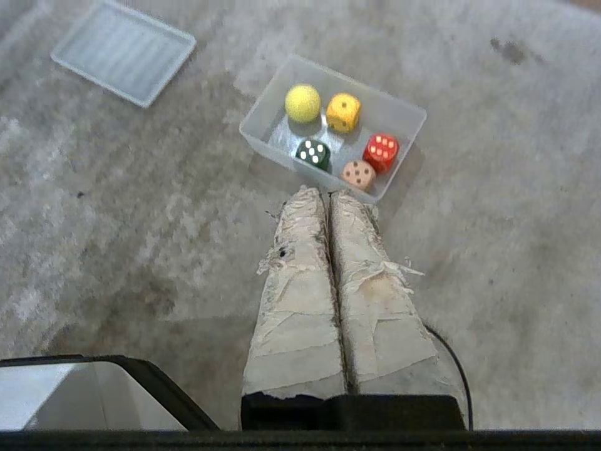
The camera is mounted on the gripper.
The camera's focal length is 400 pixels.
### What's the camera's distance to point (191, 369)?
63.9 cm

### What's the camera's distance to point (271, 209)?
71.1 cm

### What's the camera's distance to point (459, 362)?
61.4 cm

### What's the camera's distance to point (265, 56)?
81.1 cm

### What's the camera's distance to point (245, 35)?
83.1 cm

